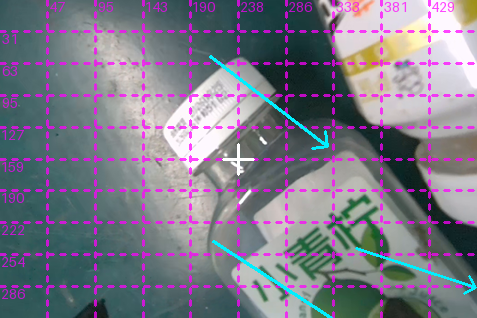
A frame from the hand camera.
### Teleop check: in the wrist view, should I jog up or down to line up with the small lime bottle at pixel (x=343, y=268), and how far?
10 mm up

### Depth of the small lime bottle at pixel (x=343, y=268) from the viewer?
98 mm

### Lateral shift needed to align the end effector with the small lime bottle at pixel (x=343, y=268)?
34 mm to the right

